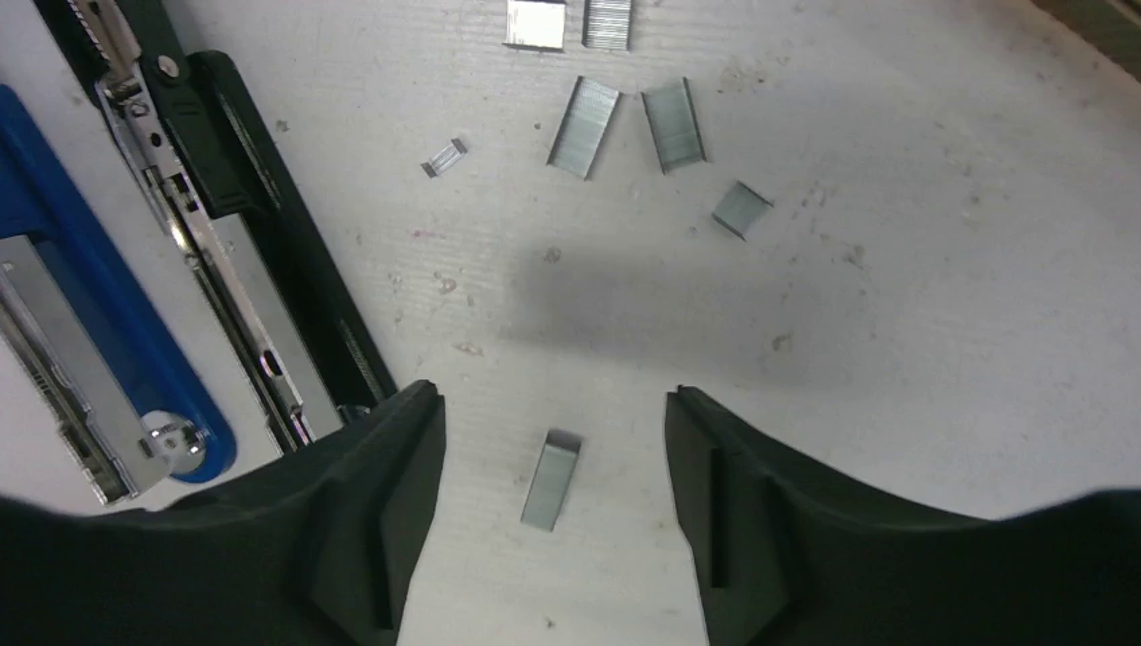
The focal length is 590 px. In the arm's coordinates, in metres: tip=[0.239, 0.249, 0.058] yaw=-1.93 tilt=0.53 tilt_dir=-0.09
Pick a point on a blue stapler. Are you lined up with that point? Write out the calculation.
Blue stapler: at (144, 431)
Where the gripper would land: (578, 327)
Offset right in the image ≈ -0.154 m
Offset up in the image ≈ -0.041 m
Image right, in the arm's axes = (cos(yaw), sin(yaw)) = (cos(-1.93), sin(-1.93)) = (-0.352, -0.936)
Image up, in the arm's axes = (-sin(yaw), cos(yaw)) = (0.936, -0.352)
Move = offset right · image right + offset up · image up = -0.154 · (-0.352, -0.936) + (-0.041) · (0.936, -0.352) = (0.016, 0.159) m
New position = tip + move = (0.239, 0.249) + (0.016, 0.159) = (0.255, 0.408) m
Length of the move = √(0.016² + 0.159²) = 0.160 m
Lined up (within 0.02 m)? 0.160 ≥ 0.02, so no
